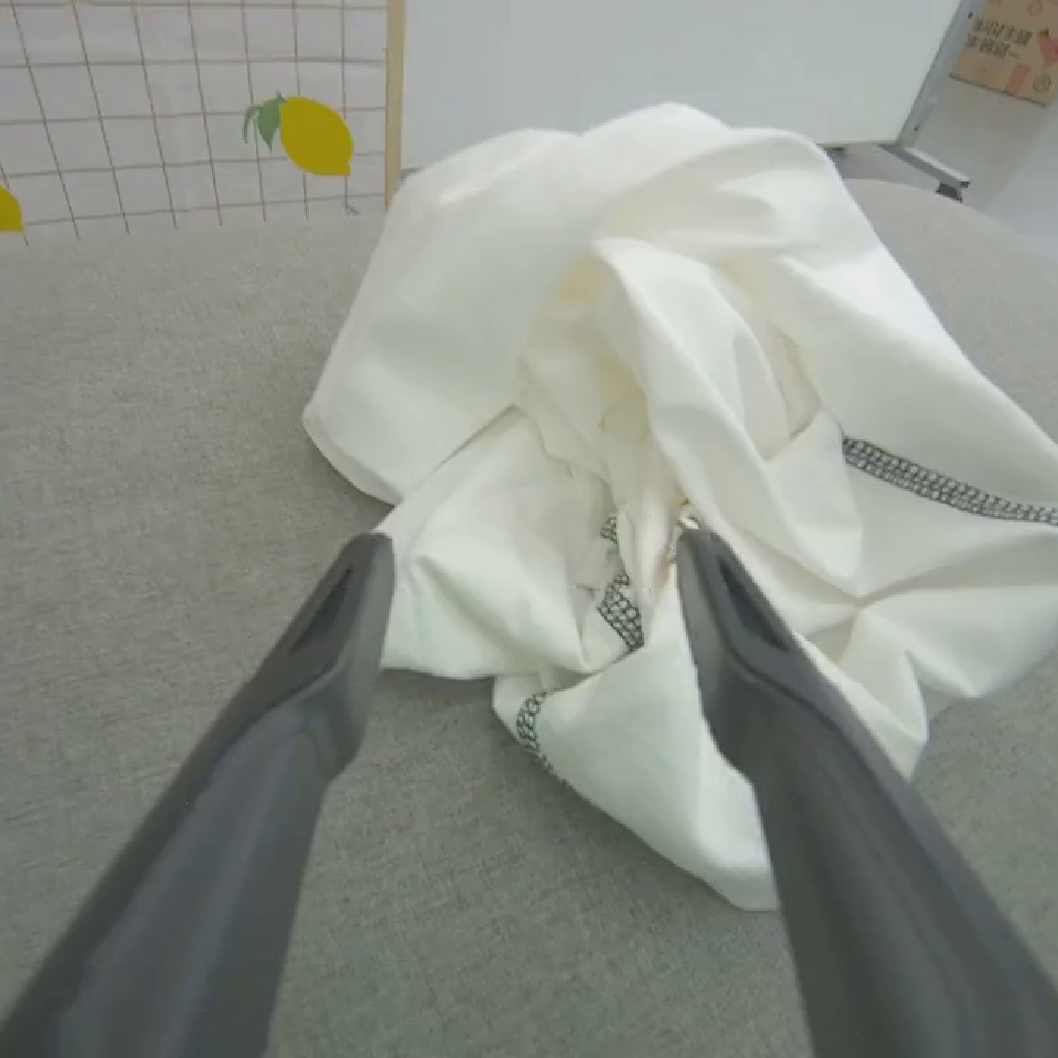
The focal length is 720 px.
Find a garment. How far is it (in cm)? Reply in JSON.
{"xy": [686, 428], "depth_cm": 15.8}
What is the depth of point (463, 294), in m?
0.176
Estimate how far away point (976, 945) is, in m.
0.054
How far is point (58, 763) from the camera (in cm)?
15.8
